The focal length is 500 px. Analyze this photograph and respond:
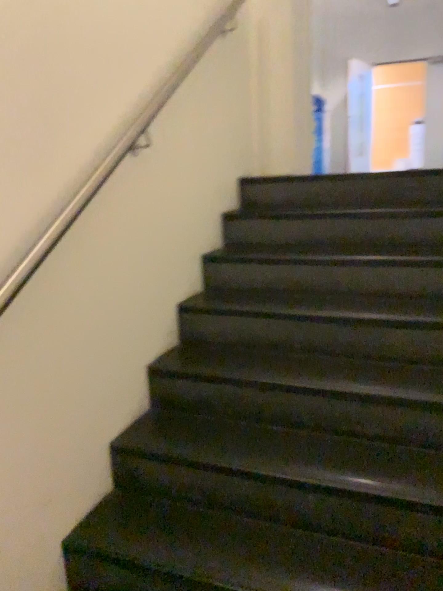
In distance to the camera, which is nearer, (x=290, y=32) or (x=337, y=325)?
(x=337, y=325)

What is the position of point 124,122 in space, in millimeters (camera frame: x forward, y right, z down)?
(1730, -332, -577)

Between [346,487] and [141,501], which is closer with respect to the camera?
[346,487]

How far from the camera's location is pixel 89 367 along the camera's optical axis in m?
1.57

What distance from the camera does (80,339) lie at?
1.51 metres

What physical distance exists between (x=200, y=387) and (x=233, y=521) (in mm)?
472

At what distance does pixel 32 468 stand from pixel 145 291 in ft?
2.52

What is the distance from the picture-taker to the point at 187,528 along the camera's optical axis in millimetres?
1487

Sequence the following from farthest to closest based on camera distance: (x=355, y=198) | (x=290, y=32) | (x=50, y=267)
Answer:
(x=290, y=32) > (x=355, y=198) > (x=50, y=267)

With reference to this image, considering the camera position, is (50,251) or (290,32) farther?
(290,32)

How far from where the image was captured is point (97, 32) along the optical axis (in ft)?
5.07

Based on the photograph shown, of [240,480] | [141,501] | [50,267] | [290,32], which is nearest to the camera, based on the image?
[50,267]

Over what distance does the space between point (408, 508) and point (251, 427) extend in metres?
0.55

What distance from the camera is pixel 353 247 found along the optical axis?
2.26 metres

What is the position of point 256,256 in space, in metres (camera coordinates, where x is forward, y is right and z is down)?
(2.35, 0.17, -0.15)

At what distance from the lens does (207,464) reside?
5.07 ft

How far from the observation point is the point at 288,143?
2852mm

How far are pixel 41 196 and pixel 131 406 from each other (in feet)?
2.79

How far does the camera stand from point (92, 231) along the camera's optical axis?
5.09 feet

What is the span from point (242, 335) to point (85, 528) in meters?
0.87

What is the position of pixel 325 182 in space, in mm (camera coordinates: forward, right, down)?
(2564, 538, -547)

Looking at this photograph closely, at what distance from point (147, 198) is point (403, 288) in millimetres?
1056

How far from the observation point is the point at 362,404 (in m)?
1.59
